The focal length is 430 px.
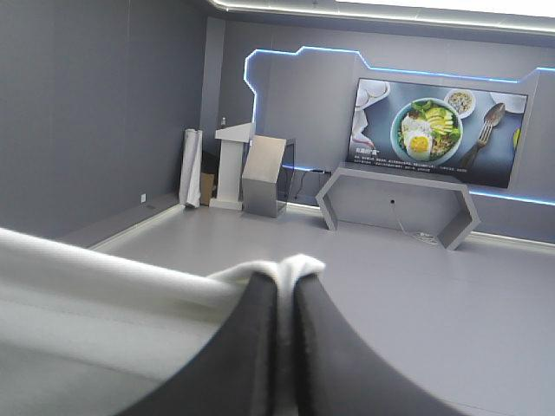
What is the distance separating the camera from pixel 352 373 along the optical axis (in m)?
0.071

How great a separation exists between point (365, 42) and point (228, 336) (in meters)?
5.309

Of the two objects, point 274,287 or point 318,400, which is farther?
point 274,287

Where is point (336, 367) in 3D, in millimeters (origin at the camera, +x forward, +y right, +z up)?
(73, 10, -30)

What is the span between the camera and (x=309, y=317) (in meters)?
0.092

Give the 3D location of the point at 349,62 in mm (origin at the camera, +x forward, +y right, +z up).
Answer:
(5106, 872, 1488)

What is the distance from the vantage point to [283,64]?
5.261 meters

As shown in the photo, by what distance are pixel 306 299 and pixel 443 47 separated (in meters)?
5.335

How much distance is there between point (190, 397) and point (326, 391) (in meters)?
0.020

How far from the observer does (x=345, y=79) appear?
16.902ft

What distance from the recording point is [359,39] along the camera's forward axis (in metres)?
5.010

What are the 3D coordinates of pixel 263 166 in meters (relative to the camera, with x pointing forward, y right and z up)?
(5.088, -0.159, 0.251)

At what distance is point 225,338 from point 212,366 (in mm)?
10

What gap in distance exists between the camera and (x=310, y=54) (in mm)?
5186

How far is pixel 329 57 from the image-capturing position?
514.5 centimetres

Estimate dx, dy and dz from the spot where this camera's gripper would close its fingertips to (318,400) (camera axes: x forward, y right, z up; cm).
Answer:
(-5.9, 0.5, 0.1)

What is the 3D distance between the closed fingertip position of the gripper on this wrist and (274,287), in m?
0.015

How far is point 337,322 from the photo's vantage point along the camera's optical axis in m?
0.090

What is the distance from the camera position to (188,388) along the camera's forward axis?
0.219 feet
